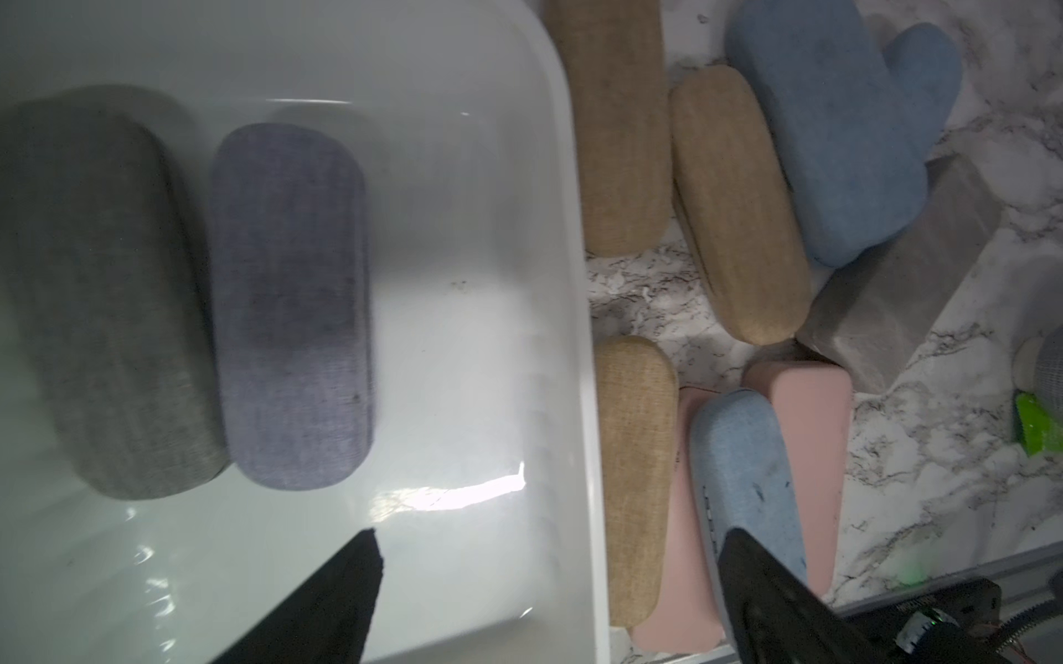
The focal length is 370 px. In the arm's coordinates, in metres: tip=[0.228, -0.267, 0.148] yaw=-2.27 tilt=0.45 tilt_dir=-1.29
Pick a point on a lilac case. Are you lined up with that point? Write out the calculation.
Lilac case: pixel (289, 310)
Where the gripper would land: (484, 404)
Offset right in the picture ≈ -0.087 m
Offset up in the picture ≈ 0.055 m
Picture right, in the arm's axes = (cos(yaw), sin(yaw)) = (cos(-2.27), sin(-2.27)) = (-0.644, -0.765)
Picture up, in the arm's axes = (-sin(yaw), cos(yaw)) = (0.765, -0.644)
Move = offset right * picture right + offset up * picture up = -0.087 * (-0.644, -0.765) + 0.055 * (0.765, -0.644) = (0.098, 0.031) m
New position = tip + move = (0.228, -0.267) + (0.098, 0.031) = (0.326, -0.236) m
Length of the move = sqrt(0.098^2 + 0.031^2) = 0.103 m
Lined up (within 0.02 m)? 0.103 >= 0.02, so no
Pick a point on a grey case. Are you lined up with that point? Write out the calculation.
Grey case: pixel (108, 298)
Where the gripper would land: (484, 404)
Offset right in the picture ≈ -0.152 m
Offset up in the picture ≈ 0.061 m
Picture right, in the arm's axes = (cos(yaw), sin(yaw)) = (cos(-2.27), sin(-2.27)) = (-0.644, -0.765)
Picture up, in the arm's axes = (-sin(yaw), cos(yaw)) = (0.765, -0.644)
Move = offset right * picture right + offset up * picture up = -0.152 * (-0.644, -0.765) + 0.061 * (0.765, -0.644) = (0.145, 0.077) m
New position = tip + move = (0.228, -0.267) + (0.145, 0.077) = (0.373, -0.190) m
Length of the move = sqrt(0.145^2 + 0.077^2) = 0.164 m
Lined up (within 0.02 m)? 0.164 >= 0.02, so no
